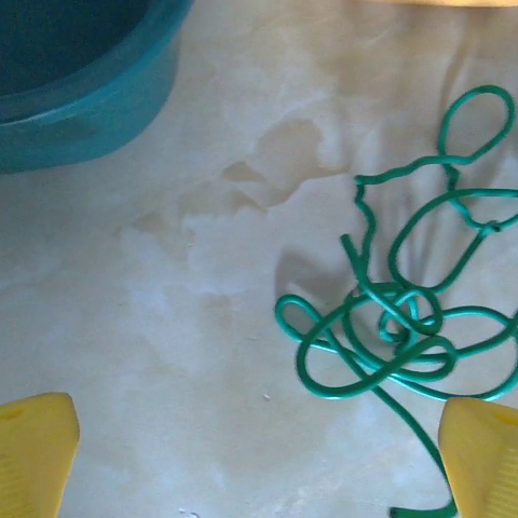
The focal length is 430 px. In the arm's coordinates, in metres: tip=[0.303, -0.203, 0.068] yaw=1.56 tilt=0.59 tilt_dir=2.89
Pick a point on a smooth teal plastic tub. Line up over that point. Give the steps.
Smooth teal plastic tub: at (42, 53)
Spot straight below the gripper: (233, 379)
Error right in the picture ≈ -0.068 m
Error up in the picture ≈ 0.111 m
Picture right, in the arm's axes = (cos(yaw), sin(yaw)) = (cos(1.56), sin(1.56)) = (0.011, 1.000)
Picture up, in the arm's axes = (-sin(yaw), cos(yaw)) = (-1.000, 0.011)
Move = error right × picture right + error up × picture up = -0.068 × (0.011, 1.000) + 0.111 × (-1.000, 0.011) = (-0.112, -0.067) m
New position = tip + move = (0.303, -0.203) + (-0.112, -0.067) = (0.191, -0.270) m
Distance to move = √((-0.112)² + (-0.067)²) = 0.131 m
Lined up before moving (within 0.02 m)? 0.131 ≥ 0.02, so no
